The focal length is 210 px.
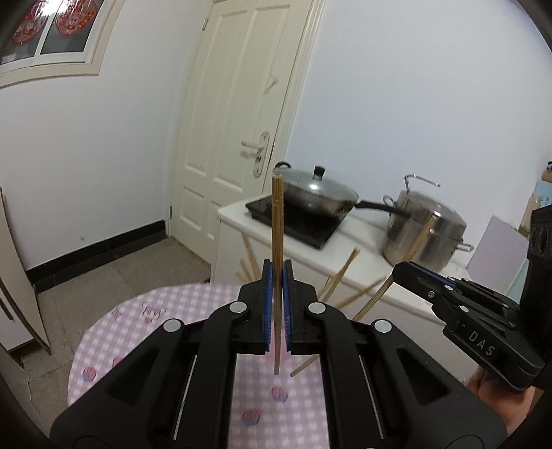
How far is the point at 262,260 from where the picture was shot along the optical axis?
61.1cm

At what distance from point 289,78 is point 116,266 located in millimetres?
1609

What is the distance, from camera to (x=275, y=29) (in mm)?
847

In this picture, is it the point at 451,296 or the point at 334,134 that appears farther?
the point at 334,134

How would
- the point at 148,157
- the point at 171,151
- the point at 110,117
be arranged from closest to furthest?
the point at 110,117 < the point at 148,157 < the point at 171,151

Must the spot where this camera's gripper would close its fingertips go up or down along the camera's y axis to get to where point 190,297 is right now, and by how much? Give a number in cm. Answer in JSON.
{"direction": "down", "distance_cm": 14.4}

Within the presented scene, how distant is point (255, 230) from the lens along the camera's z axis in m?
0.610

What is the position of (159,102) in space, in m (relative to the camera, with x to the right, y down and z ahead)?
(-0.827, -0.773, 1.183)

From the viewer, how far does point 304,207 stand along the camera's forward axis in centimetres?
65.3

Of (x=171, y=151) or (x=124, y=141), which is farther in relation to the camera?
(x=171, y=151)

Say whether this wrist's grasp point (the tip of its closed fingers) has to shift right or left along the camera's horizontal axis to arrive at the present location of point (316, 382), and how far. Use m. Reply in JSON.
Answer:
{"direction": "right", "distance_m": 0.068}

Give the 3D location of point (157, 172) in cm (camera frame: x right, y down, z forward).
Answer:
(-91.6, -31.2, 143.5)

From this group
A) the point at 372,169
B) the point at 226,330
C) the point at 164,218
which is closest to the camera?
the point at 226,330

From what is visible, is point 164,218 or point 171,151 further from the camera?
point 164,218

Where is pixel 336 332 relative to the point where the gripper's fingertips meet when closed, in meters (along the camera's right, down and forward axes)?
(0.020, 0.006, -0.068)

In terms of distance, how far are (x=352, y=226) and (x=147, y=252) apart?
1.455 meters

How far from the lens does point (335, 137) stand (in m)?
0.883

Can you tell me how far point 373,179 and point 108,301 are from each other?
1.572 meters

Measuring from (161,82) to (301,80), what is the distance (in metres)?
0.987

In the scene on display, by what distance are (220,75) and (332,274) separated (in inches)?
49.10

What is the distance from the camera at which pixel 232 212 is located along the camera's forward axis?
67.6 cm

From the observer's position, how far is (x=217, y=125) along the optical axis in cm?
117.8

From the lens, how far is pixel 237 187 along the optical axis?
3.974ft

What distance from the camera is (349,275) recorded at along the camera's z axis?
1.666ft

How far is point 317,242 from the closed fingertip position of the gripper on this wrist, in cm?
45.8

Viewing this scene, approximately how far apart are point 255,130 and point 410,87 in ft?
2.613

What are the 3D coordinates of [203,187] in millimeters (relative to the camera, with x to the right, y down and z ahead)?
(-490, -174, 1351)
